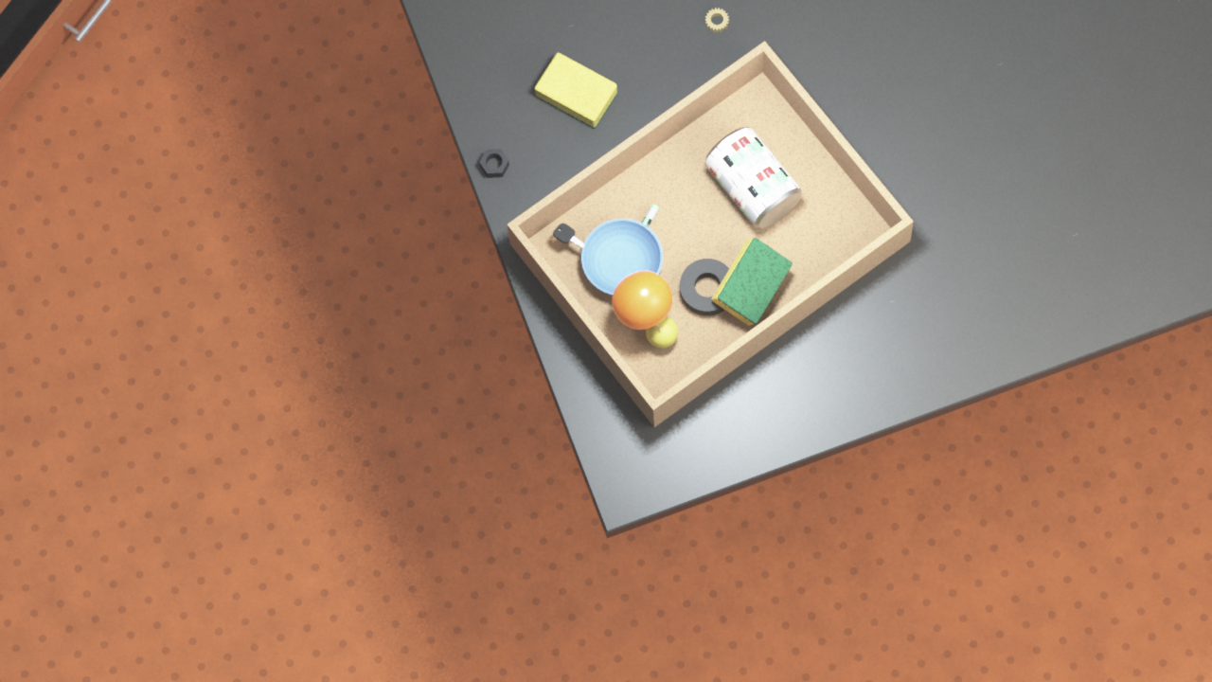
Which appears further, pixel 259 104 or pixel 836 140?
pixel 259 104

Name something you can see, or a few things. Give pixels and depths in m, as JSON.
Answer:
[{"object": "gear", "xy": [714, 14], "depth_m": 4.938}]

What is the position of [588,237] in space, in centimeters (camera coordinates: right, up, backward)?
(-2.2, 12.9, -482.8)

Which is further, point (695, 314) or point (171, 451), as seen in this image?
point (171, 451)

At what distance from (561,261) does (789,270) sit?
0.28 m

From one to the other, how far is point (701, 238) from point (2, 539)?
1.24 m

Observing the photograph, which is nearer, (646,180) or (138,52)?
(646,180)

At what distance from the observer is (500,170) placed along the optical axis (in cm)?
487.1

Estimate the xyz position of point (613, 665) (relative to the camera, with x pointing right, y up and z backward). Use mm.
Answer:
(10, -453, -5422)

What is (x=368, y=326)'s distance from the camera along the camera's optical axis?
5.58 m

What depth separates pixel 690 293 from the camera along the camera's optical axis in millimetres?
4809

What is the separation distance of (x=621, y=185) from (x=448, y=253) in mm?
782

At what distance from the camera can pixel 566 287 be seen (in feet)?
15.87

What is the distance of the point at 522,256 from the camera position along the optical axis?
4837mm

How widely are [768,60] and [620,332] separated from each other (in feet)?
1.28

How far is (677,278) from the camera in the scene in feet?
15.87

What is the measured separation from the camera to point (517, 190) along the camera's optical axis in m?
4.88

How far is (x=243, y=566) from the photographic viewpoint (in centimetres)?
548.0
